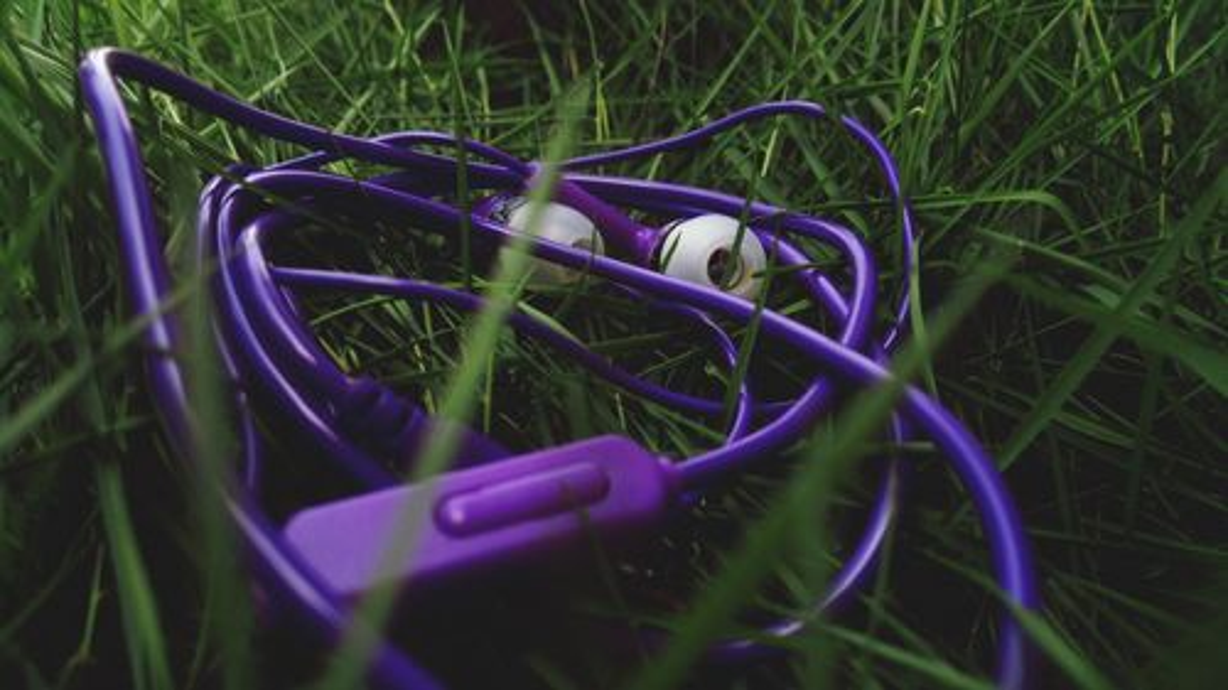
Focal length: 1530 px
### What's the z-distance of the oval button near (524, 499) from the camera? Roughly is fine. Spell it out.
thirteen centimetres

